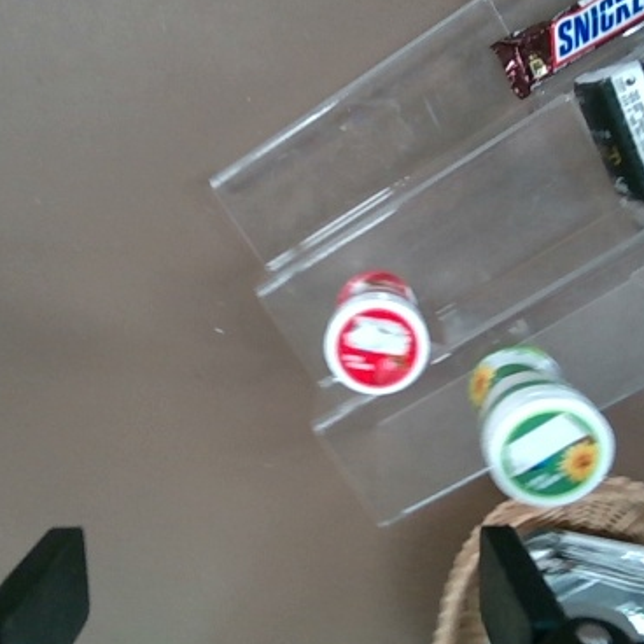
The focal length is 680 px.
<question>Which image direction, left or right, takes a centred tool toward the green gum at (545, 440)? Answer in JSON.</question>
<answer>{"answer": "right"}</answer>
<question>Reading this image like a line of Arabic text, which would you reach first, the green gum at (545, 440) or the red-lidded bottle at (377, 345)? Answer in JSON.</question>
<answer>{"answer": "the green gum"}</answer>
